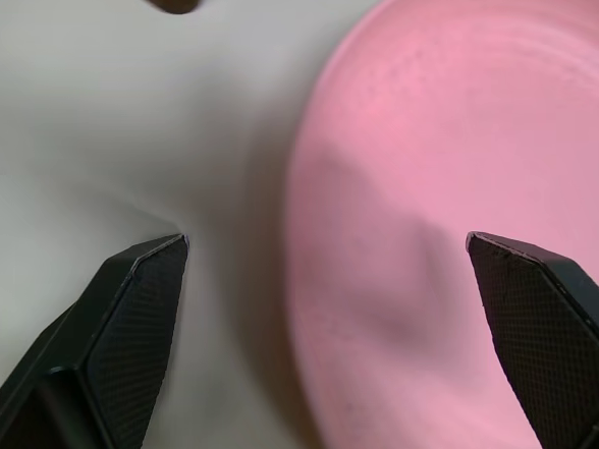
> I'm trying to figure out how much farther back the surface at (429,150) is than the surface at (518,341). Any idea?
approximately 4.8 centimeters
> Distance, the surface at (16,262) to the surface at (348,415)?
approximately 8.6 centimeters
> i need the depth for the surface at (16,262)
approximately 8.9 centimeters
